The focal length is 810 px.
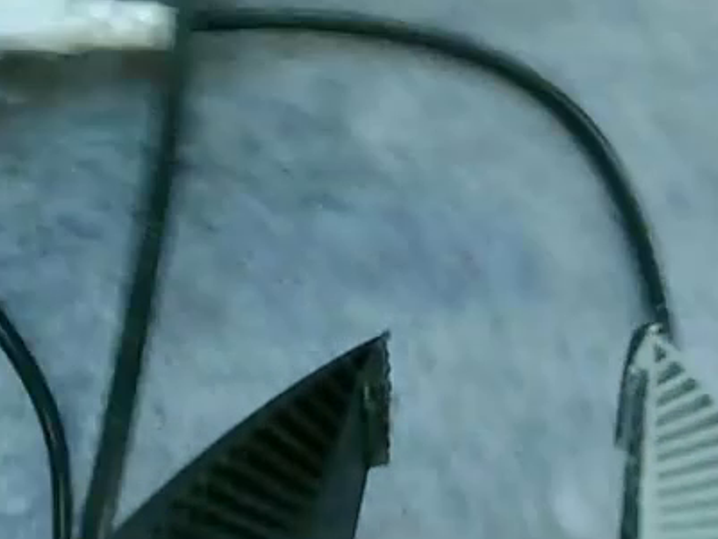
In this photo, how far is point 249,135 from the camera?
15.2cm

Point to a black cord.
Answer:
[588, 136]

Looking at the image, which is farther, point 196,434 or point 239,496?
point 196,434

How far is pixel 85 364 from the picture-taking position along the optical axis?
16.2 centimetres

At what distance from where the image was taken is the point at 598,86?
140mm

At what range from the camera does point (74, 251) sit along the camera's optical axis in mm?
160

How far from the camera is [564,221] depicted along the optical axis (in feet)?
0.472

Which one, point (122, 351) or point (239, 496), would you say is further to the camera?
point (122, 351)

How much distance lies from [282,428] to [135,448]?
0.214 ft

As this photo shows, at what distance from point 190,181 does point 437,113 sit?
4.8cm

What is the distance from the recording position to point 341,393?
0.385 ft

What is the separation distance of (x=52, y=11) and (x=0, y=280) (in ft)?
0.175

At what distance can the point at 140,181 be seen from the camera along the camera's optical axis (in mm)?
156

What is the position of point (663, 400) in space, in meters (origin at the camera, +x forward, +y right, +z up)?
(0.106, 0.041, -0.018)

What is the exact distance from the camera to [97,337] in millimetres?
161

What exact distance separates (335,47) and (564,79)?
42 millimetres

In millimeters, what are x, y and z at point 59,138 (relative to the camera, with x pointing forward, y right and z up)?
(158, -56, 25)
